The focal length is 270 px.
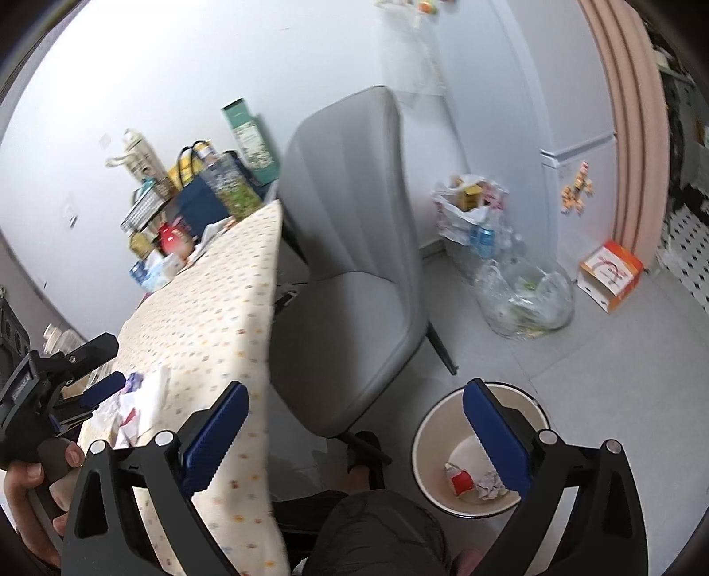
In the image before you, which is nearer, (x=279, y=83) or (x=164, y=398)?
(x=164, y=398)

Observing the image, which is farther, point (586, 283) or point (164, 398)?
point (586, 283)

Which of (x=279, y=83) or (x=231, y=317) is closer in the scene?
(x=231, y=317)

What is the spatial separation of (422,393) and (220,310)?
765 mm

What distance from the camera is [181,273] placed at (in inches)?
24.62

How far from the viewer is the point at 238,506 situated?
0.163 metres

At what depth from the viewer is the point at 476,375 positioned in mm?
857

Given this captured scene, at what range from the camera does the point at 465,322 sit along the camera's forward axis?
1019mm

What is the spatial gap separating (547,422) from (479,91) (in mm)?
914

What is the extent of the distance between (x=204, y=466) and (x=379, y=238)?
1.925 feet

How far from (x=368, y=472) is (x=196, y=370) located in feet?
2.218

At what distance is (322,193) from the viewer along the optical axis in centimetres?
68.2

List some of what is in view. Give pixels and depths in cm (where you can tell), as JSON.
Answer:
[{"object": "round white bin", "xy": [426, 426], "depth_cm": 43.6}, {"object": "grey chair", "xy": [355, 266], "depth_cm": 78.9}, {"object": "white bag", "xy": [470, 208]}, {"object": "red-and-white wrapper", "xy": [461, 479], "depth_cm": 50.1}, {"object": "orange box", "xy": [612, 275]}]

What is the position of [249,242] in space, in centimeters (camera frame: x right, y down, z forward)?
(-20.4, -11.9, 49.2)

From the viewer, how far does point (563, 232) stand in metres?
0.680

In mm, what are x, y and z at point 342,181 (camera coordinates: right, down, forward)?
(-29, -299, 619)

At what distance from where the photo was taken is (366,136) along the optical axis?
43.7 cm

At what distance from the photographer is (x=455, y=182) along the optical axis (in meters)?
1.015
